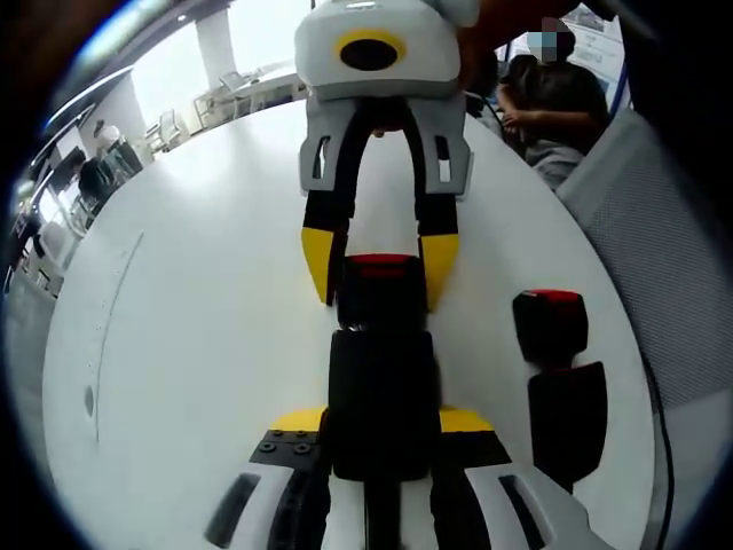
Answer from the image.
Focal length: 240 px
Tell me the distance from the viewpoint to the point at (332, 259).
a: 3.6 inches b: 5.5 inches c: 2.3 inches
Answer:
b
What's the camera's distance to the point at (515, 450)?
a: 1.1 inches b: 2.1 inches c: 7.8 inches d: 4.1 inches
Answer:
d
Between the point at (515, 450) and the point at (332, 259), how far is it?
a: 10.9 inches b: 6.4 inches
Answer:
b
